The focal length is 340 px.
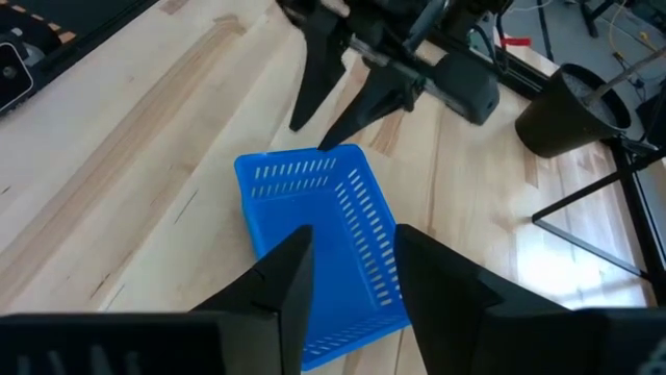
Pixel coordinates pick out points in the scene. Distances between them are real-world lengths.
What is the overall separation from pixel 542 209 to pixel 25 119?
0.54 meters

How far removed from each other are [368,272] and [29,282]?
244 mm

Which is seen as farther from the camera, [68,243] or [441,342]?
[68,243]

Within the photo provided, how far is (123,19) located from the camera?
349 mm

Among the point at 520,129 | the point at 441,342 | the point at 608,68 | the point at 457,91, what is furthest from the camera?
the point at 608,68

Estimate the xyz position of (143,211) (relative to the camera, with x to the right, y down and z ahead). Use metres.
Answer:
(-0.146, 0.019, 0.264)

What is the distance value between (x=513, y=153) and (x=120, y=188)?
1.608 ft

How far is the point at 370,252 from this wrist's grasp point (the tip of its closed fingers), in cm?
19.9

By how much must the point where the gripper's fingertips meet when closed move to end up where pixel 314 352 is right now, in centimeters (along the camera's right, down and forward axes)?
(-2.1, 8.9, 11.2)

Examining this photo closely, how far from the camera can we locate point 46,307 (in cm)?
21.4

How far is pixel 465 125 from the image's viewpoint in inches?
19.06

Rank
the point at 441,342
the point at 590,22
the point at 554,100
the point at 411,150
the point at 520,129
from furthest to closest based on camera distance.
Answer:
the point at 590,22, the point at 520,129, the point at 554,100, the point at 411,150, the point at 441,342

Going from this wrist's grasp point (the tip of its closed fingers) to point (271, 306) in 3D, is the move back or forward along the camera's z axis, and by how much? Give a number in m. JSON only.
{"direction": "back", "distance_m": 0.049}

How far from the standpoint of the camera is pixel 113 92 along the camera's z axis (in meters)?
0.31

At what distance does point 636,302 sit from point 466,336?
526 millimetres

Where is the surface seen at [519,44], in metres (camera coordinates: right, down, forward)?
(0.387, -0.292, 0.692)

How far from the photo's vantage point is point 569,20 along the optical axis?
10.218 ft

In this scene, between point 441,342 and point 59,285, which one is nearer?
point 441,342

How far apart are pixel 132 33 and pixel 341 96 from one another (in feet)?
0.76

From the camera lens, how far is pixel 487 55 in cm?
57.8

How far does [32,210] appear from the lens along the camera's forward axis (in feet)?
0.78

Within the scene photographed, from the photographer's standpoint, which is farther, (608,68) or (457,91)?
(608,68)

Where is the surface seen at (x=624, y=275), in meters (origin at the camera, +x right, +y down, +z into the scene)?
(0.388, 0.116, 0.445)

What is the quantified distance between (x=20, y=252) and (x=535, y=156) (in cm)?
59.6

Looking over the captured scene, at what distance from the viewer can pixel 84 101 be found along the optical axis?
29.1 centimetres

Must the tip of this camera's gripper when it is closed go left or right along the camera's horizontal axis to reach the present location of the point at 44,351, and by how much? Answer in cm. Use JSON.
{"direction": "left", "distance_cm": 4.1}

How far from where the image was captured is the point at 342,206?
1.077 feet
